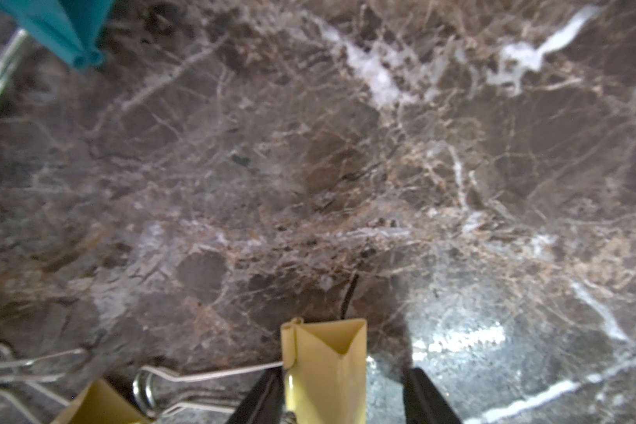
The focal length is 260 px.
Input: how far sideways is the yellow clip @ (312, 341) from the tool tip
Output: Left by 0.010 m
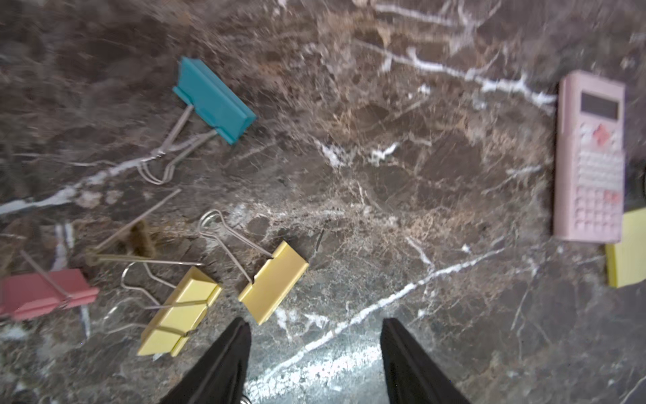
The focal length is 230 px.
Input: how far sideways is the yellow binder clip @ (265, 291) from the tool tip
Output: Left by 0.035 m
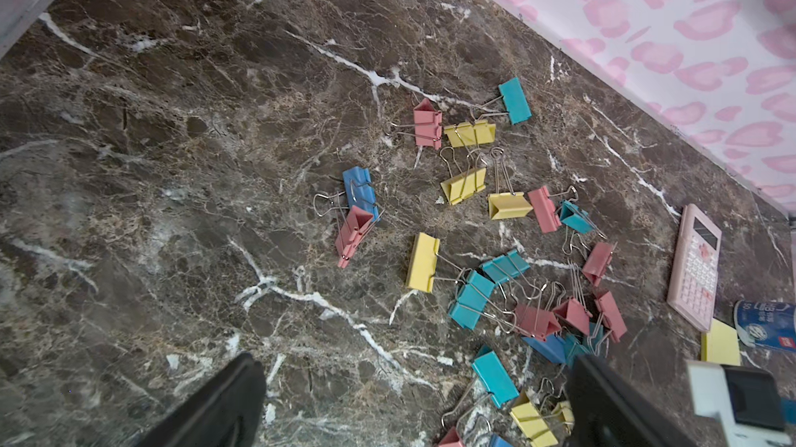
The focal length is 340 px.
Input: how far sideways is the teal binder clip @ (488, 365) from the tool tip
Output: Right by 0.073 m
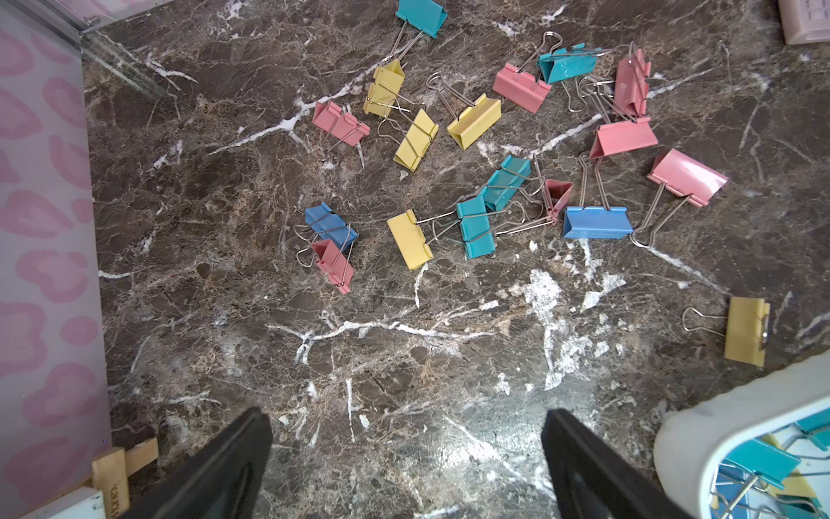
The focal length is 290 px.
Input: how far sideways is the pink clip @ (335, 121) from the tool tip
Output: Left by 0.066 m
